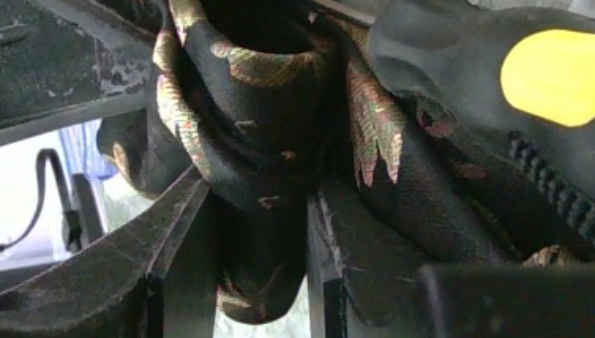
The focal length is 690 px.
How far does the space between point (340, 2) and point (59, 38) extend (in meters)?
0.062

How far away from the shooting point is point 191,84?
125 mm

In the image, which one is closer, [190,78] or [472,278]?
[472,278]

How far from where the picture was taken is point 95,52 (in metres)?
0.147

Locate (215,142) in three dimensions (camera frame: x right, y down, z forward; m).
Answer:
(-0.015, -0.005, 0.123)

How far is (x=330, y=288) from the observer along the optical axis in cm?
7.9

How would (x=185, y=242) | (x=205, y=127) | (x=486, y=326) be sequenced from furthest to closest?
(x=205, y=127)
(x=185, y=242)
(x=486, y=326)

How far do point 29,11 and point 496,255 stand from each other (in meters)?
0.112

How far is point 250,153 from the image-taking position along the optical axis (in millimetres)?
124

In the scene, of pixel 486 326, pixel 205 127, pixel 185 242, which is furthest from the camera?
pixel 205 127

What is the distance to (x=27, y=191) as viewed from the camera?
0.729 m

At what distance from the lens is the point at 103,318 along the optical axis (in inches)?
2.47

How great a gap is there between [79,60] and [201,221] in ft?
0.193

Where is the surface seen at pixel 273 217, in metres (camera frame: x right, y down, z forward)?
(-0.004, 0.009, 0.128)

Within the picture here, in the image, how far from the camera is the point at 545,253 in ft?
0.278

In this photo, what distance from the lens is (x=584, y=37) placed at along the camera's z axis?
0.216ft

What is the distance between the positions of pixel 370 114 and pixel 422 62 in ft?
0.082

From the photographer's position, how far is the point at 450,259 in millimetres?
94

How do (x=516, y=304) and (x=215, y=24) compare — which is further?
(x=215, y=24)

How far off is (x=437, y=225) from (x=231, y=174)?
40 mm

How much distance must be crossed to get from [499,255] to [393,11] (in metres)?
0.038

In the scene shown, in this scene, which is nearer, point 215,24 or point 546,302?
point 546,302

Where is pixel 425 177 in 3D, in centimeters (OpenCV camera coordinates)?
(1.9, 0.1, 10.3)
